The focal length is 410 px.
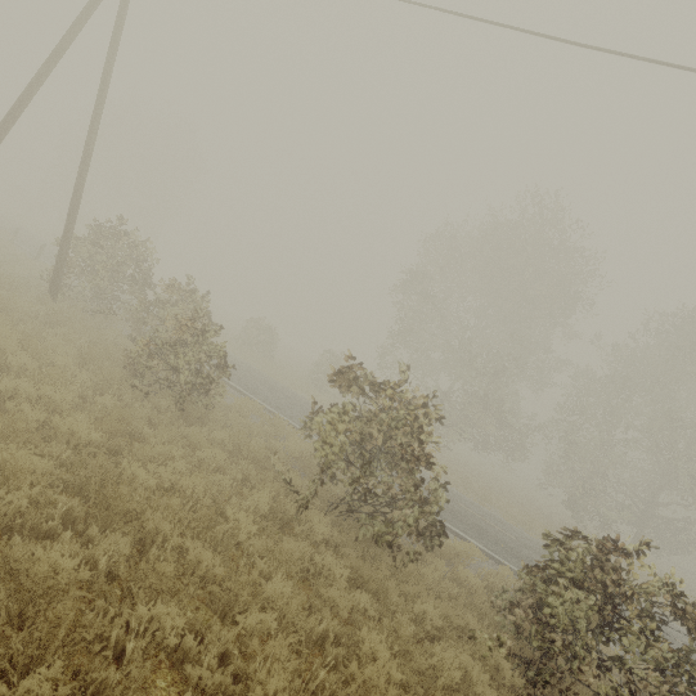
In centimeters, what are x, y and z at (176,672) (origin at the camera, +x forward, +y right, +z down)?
(367, -161, 306)

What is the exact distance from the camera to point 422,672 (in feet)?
17.4

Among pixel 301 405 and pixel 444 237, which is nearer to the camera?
pixel 301 405

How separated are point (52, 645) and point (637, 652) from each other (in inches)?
524

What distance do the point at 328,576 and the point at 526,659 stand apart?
3182mm

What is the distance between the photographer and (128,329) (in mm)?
16365

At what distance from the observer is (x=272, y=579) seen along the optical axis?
542 centimetres

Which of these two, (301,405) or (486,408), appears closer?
(301,405)

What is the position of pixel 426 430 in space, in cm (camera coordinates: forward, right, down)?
(900, 170, 183)

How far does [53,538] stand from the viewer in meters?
4.36

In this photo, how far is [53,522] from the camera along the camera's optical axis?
4.29 metres

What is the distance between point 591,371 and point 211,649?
31634 millimetres

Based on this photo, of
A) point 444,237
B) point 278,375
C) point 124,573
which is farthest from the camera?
point 444,237

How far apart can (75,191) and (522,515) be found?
23440 millimetres

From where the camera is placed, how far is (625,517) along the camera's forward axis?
74.9ft

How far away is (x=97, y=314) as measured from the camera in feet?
44.6

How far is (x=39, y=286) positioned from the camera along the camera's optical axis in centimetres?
1450

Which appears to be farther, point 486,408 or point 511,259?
point 511,259

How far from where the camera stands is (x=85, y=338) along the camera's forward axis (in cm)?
1116

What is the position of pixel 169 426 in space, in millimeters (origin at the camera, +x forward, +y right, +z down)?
(8603, -3847, 1709)

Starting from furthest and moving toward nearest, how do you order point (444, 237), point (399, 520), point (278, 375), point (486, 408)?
1. point (444, 237)
2. point (278, 375)
3. point (486, 408)
4. point (399, 520)
